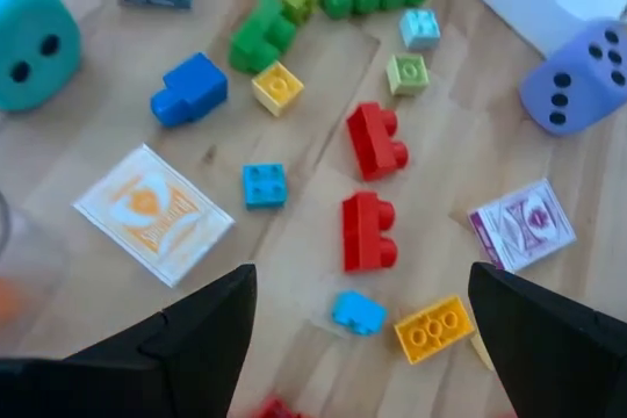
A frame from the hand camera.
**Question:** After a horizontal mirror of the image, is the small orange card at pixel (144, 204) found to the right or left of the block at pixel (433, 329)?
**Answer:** right

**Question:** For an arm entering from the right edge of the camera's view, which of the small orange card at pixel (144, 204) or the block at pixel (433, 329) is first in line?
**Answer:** the block

